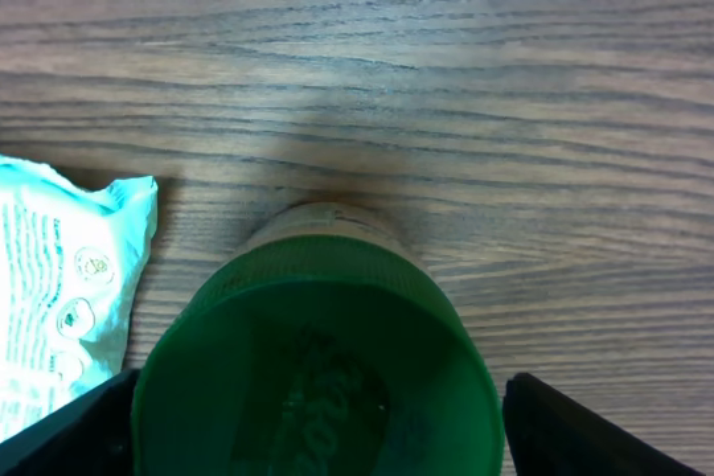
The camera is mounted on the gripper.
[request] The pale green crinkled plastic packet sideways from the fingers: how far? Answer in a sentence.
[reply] I'd say 8.9 cm left.
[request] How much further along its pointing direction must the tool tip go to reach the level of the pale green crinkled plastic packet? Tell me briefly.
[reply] 4.1 cm from the fingertips.
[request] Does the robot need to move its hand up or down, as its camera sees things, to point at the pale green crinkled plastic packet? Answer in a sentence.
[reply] The answer is up.
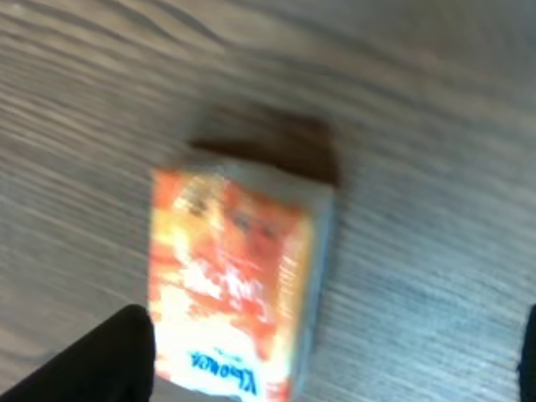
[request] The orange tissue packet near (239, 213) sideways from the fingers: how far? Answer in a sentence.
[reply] I'd say 2.4 cm left.
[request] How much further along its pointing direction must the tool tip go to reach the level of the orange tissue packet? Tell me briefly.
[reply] 5.3 cm from the fingertips.
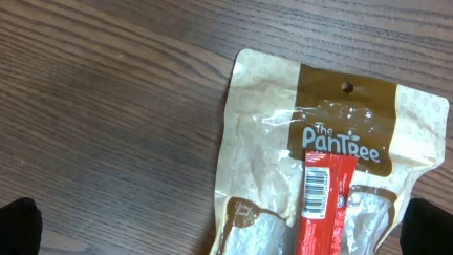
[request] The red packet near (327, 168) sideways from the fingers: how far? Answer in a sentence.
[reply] I'd say 7.1 cm right.
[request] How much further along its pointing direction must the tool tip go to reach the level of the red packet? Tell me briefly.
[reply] 10.1 cm from the fingertips.
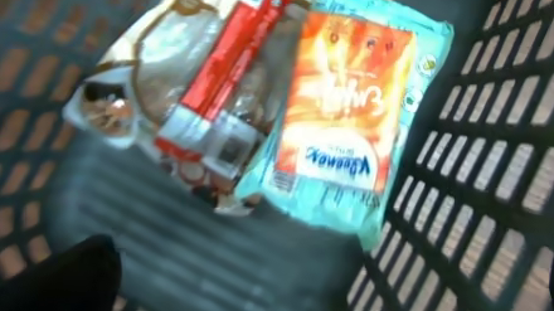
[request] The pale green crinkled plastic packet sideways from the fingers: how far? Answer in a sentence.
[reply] I'd say 0.1 cm right.
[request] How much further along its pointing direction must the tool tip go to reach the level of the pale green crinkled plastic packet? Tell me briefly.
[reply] 9.8 cm from the fingertips.
